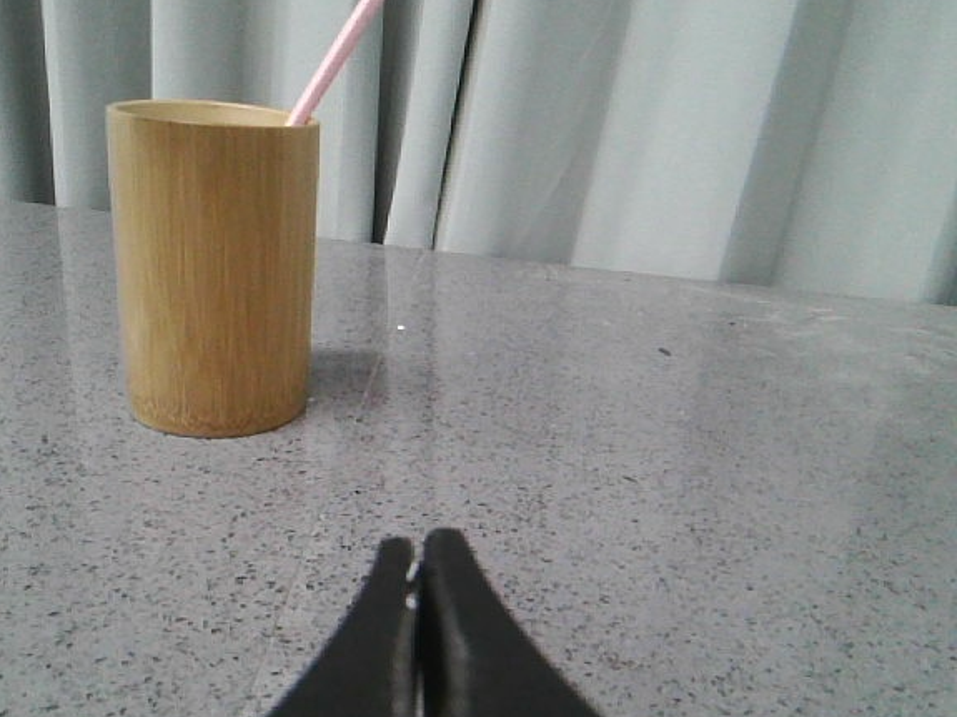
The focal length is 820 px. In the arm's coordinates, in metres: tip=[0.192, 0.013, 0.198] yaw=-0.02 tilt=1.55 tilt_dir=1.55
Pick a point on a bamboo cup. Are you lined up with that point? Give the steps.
Bamboo cup: pixel (217, 267)
Where the gripper would land if lowered straight down: below the picture
Gap right in the picture ≈ -0.082 m
Gap up in the picture ≈ 0.208 m
Picture right, in the arm's axes = (cos(yaw), sin(yaw)) = (cos(-0.02), sin(-0.02)) = (1.000, -0.020)
Picture up, in the arm's axes = (-sin(yaw), cos(yaw)) = (0.020, 1.000)
Move = gap right × picture right + gap up × picture up = -0.082 × (1.000, -0.020) + 0.208 × (0.020, 1.000) = (-0.078, 0.210) m
Target = tip + move = (0.192, 0.013) + (-0.078, 0.210) = (0.114, 0.223) m
Length of the move = √((-0.078)² + 0.210²) = 0.224 m
Lined up (within 0.02 m)? 0.224 ≥ 0.02, so no
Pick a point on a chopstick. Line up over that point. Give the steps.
Chopstick: pixel (337, 55)
Where the gripper would land if lowered straight down: below the picture
Gap right in the picture ≈ -0.041 m
Gap up in the picture ≈ 0.270 m
Picture right, in the arm's axes = (cos(yaw), sin(yaw)) = (cos(-0.02), sin(-0.02)) = (1.000, -0.020)
Picture up, in the arm's axes = (-sin(yaw), cos(yaw)) = (0.020, 1.000)
Move = gap right × picture right + gap up × picture up = -0.041 × (1.000, -0.020) + 0.270 × (0.020, 1.000) = (-0.036, 0.271) m
Target = tip + move = (0.192, 0.013) + (-0.036, 0.271) = (0.156, 0.284) m
Length of the move = √((-0.036)² + 0.271²) = 0.273 m
Lined up before moving (within 0.02 m)? 0.273 ≥ 0.02, so no
